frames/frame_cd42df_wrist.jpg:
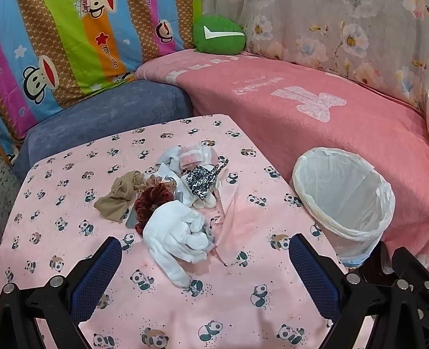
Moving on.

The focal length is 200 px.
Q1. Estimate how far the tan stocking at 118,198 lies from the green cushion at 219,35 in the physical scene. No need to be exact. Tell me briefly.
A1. It comes to 1207 millimeters.

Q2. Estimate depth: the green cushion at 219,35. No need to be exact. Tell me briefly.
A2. I'd say 1082 millimeters.

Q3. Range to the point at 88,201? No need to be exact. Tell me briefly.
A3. Roughly 353 millimeters from the viewpoint.

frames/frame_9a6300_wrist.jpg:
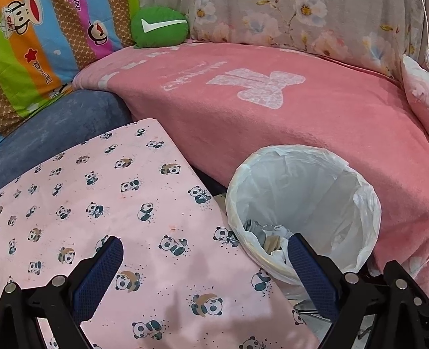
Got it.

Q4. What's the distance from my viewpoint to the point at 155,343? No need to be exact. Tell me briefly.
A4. I'd say 157 millimeters.

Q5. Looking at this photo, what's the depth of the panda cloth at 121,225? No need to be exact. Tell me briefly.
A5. Roughly 267 millimeters.

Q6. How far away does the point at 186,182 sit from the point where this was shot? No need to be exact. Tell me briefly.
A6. It's roughly 321 millimeters from the lens.

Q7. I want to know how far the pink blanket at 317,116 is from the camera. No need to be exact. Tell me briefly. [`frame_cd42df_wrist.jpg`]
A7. Roughly 507 millimeters.

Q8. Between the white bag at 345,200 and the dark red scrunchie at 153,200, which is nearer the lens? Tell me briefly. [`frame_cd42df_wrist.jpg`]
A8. The dark red scrunchie is closer.

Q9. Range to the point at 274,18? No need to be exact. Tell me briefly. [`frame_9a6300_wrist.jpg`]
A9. Close to 715 millimeters.

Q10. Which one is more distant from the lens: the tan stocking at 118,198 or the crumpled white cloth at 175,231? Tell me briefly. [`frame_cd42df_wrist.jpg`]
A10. I think the tan stocking.

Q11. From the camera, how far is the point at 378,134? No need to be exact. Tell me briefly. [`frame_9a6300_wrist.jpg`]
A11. The depth is 340 millimeters.

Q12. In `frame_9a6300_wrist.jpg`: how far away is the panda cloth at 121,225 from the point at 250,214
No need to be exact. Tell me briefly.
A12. Looks like 256 millimeters.

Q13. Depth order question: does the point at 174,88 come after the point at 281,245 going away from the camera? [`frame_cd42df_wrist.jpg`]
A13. Yep

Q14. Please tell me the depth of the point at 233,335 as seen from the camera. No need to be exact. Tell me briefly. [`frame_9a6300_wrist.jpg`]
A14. The depth is 165 millimeters.

